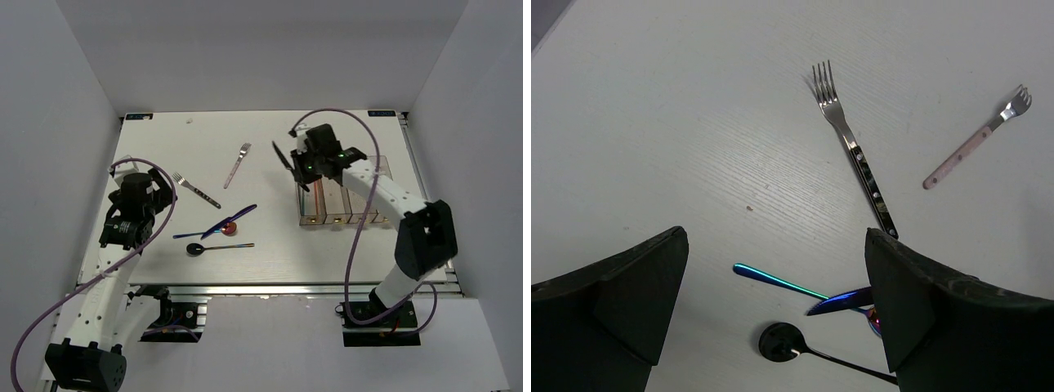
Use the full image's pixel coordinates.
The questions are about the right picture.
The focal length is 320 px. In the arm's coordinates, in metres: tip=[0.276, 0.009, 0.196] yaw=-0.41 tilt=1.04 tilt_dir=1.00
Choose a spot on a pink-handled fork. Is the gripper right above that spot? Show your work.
Pink-handled fork: pixel (972, 147)
Going straight down, the gripper lands at: (735, 239)
Offset right in the picture: about 0.288 m
Offset up in the picture: about 0.113 m
Picture right, in the arm's axes = (cos(yaw), sin(yaw)) = (cos(-0.41), sin(-0.41)) = (0.917, -0.399)
Picture up, in the arm's axes = (-sin(yaw), cos(yaw)) = (0.399, 0.917)
Move = offset right * picture right + offset up * picture up = 0.288 * (0.917, -0.399) + 0.113 * (0.399, 0.917) = (0.309, -0.011) m
Goal = tip + move = (0.276, 0.009) + (0.309, -0.011) = (0.585, -0.002) m
Length of the move = sqrt(0.309^2 + (-0.011)^2) = 0.309 m
Lined up (within 0.02 m)? 0.309 >= 0.02, so no
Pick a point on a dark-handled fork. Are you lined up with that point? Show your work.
Dark-handled fork: pixel (854, 151)
Going straight down, the gripper lands at: (735, 239)
Offset right in the picture: about 0.127 m
Offset up in the picture: about 0.097 m
Picture right, in the arm's axes = (cos(yaw), sin(yaw)) = (cos(-0.41), sin(-0.41)) = (0.917, -0.399)
Picture up, in the arm's axes = (-sin(yaw), cos(yaw)) = (0.399, 0.917)
Move = offset right * picture right + offset up * picture up = 0.127 * (0.917, -0.399) + 0.097 * (0.399, 0.917) = (0.155, 0.038) m
Goal = tip + move = (0.276, 0.009) + (0.155, 0.038) = (0.431, 0.047) m
Length of the move = sqrt(0.155^2 + 0.038^2) = 0.160 m
Lined up (within 0.02 m)? 0.160 >= 0.02, so no
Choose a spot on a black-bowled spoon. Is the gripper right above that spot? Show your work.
Black-bowled spoon: pixel (780, 341)
Going straight down, the gripper lands at: (735, 239)
Offset right in the picture: about 0.045 m
Offset up in the picture: about -0.100 m
Picture right, in the arm's axes = (cos(yaw), sin(yaw)) = (cos(-0.41), sin(-0.41)) = (0.917, -0.399)
Picture up, in the arm's axes = (-sin(yaw), cos(yaw)) = (0.399, 0.917)
Move = offset right * picture right + offset up * picture up = 0.045 * (0.917, -0.399) + (-0.100) * (0.399, 0.917) = (0.001, -0.110) m
Goal = tip + move = (0.276, 0.009) + (0.001, -0.110) = (0.277, -0.101) m
Length of the move = sqrt(0.001^2 + (-0.110)^2) = 0.110 m
Lined up (within 0.02 m)? 0.110 >= 0.02, so no
